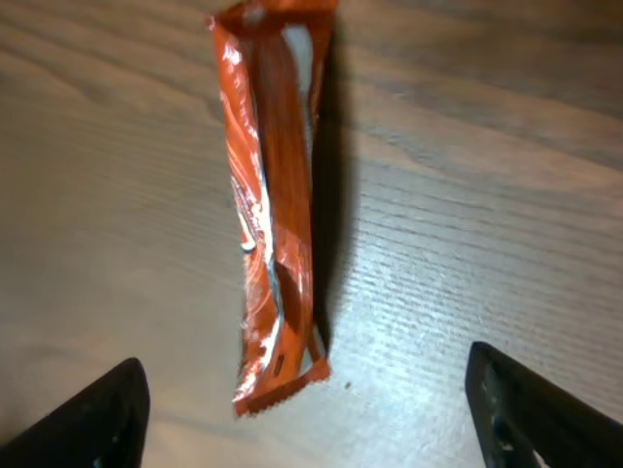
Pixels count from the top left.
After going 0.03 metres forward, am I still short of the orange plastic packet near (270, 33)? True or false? True
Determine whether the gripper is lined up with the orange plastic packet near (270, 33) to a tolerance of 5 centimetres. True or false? False
